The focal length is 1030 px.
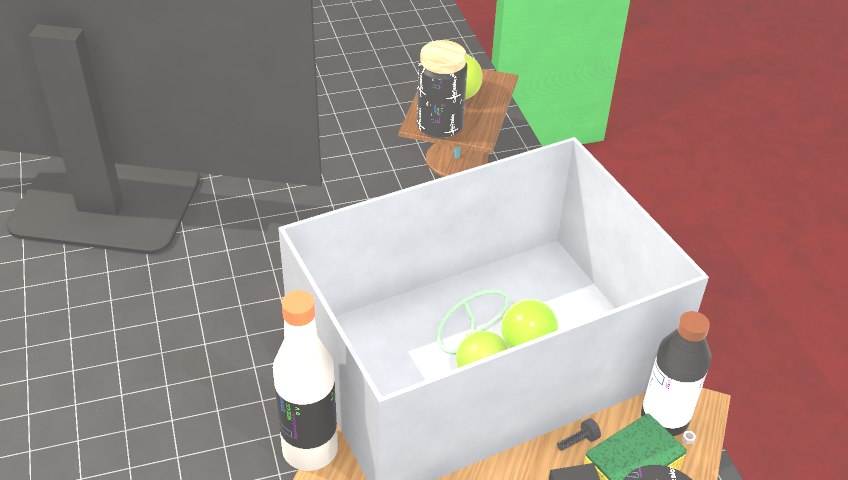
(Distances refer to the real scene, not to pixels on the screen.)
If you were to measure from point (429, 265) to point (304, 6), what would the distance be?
0.347 meters

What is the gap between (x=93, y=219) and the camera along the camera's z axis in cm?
135.4

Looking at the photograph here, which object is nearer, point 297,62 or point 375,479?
point 375,479

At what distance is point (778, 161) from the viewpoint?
9.719 ft

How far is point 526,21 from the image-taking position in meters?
2.633

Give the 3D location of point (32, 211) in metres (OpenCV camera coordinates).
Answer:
(-0.517, -0.038, 1.362)

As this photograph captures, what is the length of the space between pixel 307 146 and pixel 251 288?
0.190 metres

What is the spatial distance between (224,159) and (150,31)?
192 millimetres

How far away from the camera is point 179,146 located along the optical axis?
51.08 inches

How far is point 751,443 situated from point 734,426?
0.052m

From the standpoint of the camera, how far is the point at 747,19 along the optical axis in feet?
11.529

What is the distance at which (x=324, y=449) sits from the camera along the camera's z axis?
1078mm

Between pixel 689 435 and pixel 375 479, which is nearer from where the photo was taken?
pixel 375 479

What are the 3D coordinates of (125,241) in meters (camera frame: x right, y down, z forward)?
(-0.384, 0.002, 1.326)

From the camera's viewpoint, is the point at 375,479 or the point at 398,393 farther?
the point at 375,479

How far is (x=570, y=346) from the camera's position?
3.421ft

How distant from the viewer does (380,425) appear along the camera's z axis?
977mm
